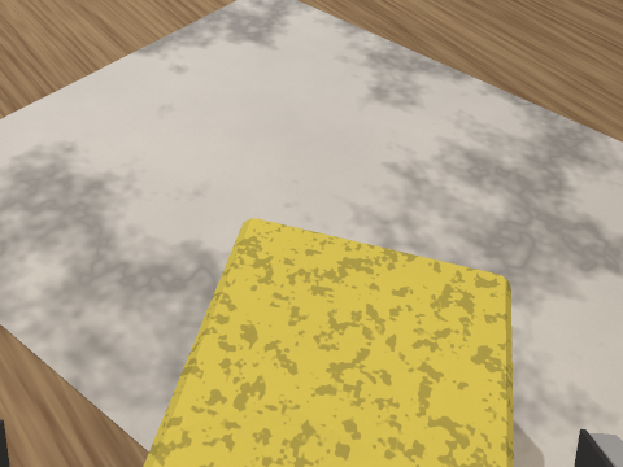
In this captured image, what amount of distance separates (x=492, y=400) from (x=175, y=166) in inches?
5.47

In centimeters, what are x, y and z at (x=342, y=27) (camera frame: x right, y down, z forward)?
(1.5, -9.9, 30.1)

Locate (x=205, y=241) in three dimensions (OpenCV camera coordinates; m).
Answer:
(-0.034, 0.003, 0.197)

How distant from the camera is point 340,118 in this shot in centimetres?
25.1

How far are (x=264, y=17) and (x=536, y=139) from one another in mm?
139

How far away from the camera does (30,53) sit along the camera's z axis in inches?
10.21

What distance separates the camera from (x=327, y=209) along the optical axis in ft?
0.70

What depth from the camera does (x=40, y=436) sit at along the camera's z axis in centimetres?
14.9

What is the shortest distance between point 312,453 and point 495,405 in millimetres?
38

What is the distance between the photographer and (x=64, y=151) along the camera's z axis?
21.9cm

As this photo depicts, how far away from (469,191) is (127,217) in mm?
120

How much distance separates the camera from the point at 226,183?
0.712 feet

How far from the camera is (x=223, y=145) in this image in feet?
0.76

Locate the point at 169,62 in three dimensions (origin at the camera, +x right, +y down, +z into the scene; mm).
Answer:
(-61, -73, 265)

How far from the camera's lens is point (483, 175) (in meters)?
0.24

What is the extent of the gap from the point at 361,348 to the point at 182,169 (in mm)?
115

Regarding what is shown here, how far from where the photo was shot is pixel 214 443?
11.2 centimetres
